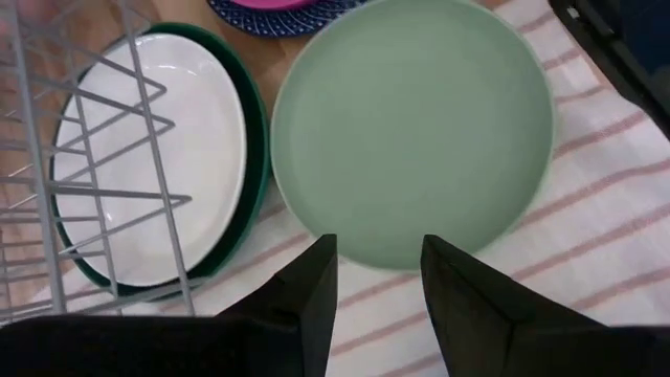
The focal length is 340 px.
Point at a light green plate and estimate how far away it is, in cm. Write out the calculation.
Pixel: (412, 134)
Endpoints: (271, 135), (552, 135)
Size in the image = 552 - 271 = 281 px
True size: about 19.7 cm
Distance from the camera = focal length * true size / size in the image = 340 * 19.7 / 281 = 23.8 cm
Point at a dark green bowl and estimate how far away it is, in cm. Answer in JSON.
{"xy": [257, 173], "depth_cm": 28.2}
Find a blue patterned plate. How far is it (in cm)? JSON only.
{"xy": [300, 21], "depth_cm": 28.2}
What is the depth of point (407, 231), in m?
0.248
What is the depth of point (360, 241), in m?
0.261
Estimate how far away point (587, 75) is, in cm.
23.0
